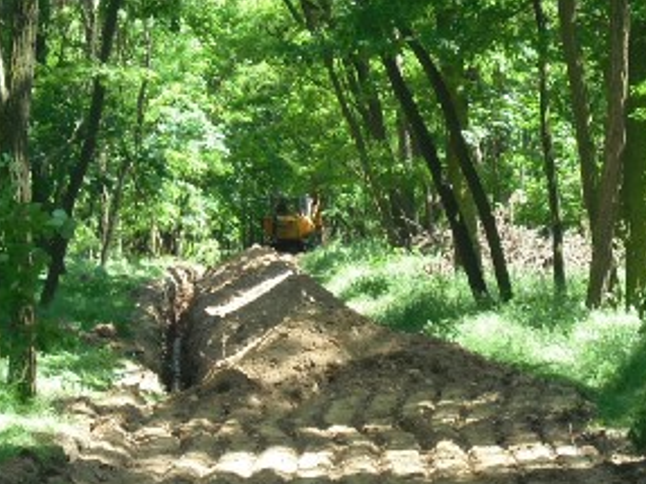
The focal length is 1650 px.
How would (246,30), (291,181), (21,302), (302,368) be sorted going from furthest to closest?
(291,181)
(246,30)
(302,368)
(21,302)

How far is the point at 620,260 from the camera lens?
26.3 m

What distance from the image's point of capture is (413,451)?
1469 centimetres

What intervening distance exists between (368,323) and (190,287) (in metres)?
21.0

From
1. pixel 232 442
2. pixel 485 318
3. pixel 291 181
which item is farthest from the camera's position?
pixel 291 181

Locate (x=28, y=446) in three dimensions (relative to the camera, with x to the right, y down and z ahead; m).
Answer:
(-2.49, 1.73, 13.97)

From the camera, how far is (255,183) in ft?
212

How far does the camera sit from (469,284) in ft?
92.3

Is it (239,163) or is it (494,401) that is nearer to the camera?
(494,401)

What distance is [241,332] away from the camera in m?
24.7

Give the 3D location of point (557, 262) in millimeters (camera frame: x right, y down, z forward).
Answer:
(3767, 325, 26634)

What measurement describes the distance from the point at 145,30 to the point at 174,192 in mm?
14981

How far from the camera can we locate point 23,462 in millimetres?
13342

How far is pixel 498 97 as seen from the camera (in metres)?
33.6

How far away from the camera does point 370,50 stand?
78.2 ft

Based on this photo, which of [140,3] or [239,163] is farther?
[239,163]

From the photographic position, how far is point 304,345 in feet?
69.8

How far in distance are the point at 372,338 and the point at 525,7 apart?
257 inches

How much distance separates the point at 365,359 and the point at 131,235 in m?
45.3

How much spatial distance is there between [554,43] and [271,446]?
1194cm

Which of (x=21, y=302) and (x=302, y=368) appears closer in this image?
(x=21, y=302)

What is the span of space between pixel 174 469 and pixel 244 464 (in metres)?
0.65

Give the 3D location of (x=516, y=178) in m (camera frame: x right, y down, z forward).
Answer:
(4.58, -1.49, 39.15)
